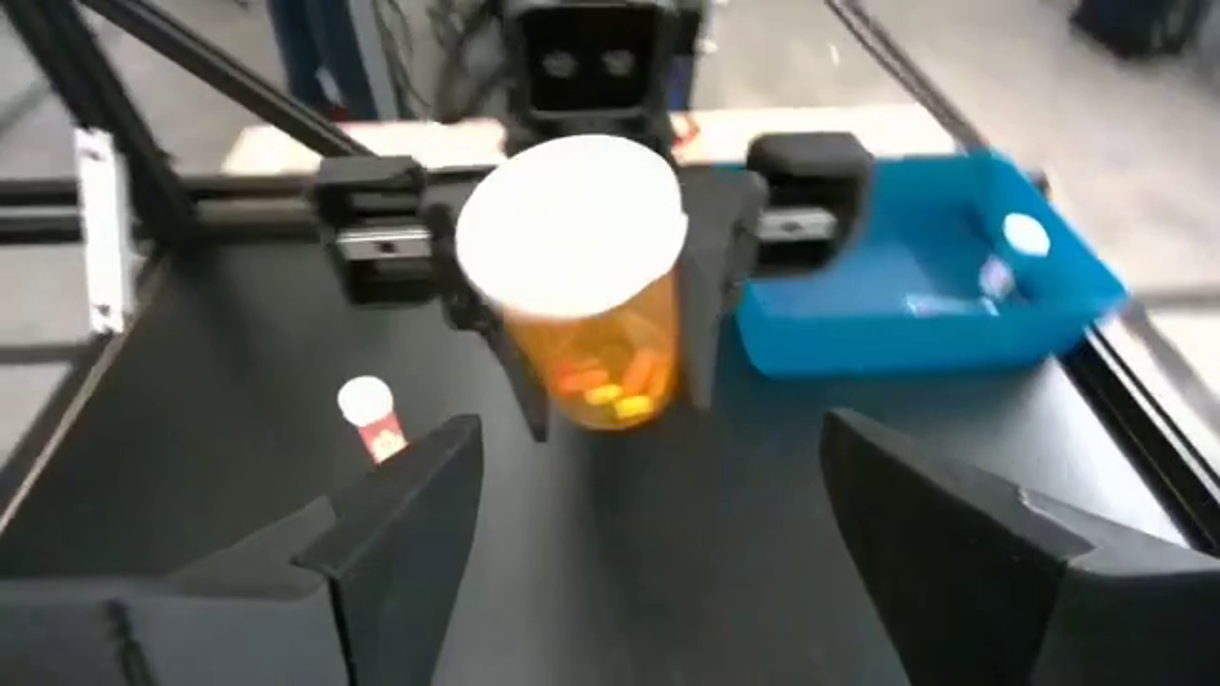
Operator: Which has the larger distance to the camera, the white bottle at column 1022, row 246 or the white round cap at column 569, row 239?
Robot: the white bottle
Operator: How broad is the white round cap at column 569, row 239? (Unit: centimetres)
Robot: approximately 4.6 cm
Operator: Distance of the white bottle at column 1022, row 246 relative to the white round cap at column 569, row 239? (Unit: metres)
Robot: approximately 0.460 m
